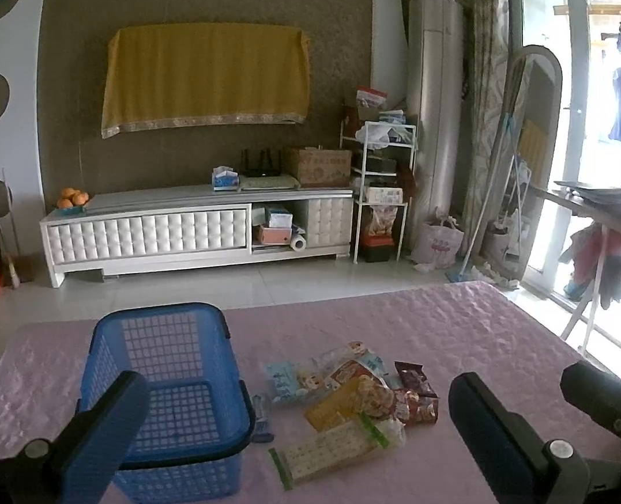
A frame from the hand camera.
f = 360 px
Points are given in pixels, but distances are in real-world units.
How distant is point (486, 53) from point (76, 201)? No need to be exact. Spell it out. two hundred thirty-nine centimetres
what is distance of point (486, 53) to the camera
No need to be exact. Spell it out. one hundred sixty-five centimetres
Calculate the distance from point (442, 225) to point (456, 151). No need to be exact. Spell it out. forty-six centimetres
Determine whether point (102, 427) or point (239, 37) is closer to the camera. point (102, 427)
Verify: point (456, 151) has smaller depth from the camera than point (76, 201). True or false? false
Depth reading at point (442, 225)? No need to be exact. Spell it out. one hundred ninety-eight centimetres
